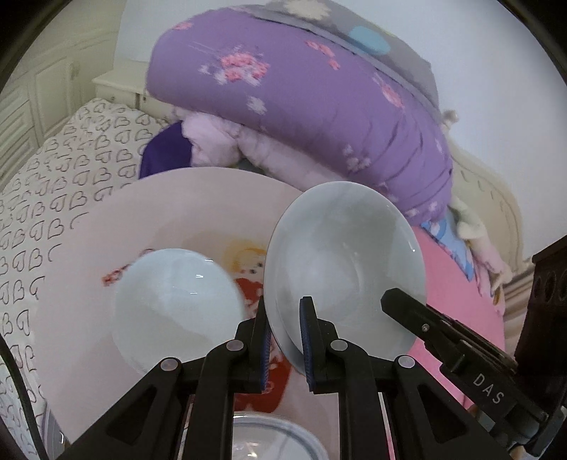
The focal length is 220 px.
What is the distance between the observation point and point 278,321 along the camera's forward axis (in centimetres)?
10.6

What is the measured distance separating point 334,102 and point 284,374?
521mm

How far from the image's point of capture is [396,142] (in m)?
0.442

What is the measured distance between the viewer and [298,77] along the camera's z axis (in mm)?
384

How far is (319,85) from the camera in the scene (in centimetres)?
39.2

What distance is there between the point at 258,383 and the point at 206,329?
0.145m

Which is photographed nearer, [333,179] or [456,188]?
[333,179]

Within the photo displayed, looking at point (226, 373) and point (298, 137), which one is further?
point (298, 137)

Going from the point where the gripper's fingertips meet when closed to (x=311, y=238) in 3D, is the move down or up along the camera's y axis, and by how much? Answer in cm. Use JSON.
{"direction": "up", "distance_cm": 4.1}

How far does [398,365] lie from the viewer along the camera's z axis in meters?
0.064

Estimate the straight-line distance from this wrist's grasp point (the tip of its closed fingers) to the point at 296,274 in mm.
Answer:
22

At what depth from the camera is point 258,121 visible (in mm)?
468

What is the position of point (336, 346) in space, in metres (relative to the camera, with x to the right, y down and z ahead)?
(0.020, 0.038, 0.077)

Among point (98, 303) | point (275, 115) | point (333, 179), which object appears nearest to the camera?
point (98, 303)

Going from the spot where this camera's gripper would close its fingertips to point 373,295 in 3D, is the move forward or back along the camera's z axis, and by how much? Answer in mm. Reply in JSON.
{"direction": "forward", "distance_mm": 23}

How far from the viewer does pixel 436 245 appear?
2.967ft

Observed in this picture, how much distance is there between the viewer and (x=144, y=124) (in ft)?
2.618

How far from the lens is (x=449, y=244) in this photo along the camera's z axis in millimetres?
923

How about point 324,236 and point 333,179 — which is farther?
point 333,179

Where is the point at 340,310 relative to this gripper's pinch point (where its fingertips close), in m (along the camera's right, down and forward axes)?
(0.041, 0.010, 0.020)

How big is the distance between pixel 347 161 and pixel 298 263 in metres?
0.453

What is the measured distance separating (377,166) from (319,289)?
1.497 feet

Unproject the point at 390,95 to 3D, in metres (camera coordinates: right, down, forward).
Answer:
(0.294, -0.417, 0.446)

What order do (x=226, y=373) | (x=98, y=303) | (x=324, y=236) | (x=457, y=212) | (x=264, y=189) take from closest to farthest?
(x=226, y=373)
(x=324, y=236)
(x=98, y=303)
(x=264, y=189)
(x=457, y=212)

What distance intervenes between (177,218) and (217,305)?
6.14 inches

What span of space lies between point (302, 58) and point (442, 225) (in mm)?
978

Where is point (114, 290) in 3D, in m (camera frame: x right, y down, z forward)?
(-0.202, 0.051, 0.204)
